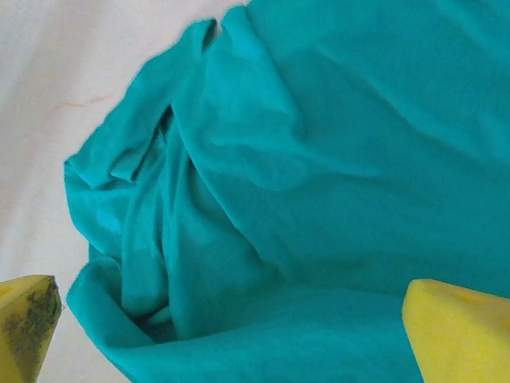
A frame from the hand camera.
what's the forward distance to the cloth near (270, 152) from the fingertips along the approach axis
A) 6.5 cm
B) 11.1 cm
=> B)
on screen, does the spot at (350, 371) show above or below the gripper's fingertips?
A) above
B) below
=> B)
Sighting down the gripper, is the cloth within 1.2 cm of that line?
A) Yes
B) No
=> B)
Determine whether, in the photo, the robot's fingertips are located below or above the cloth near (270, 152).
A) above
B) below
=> B)
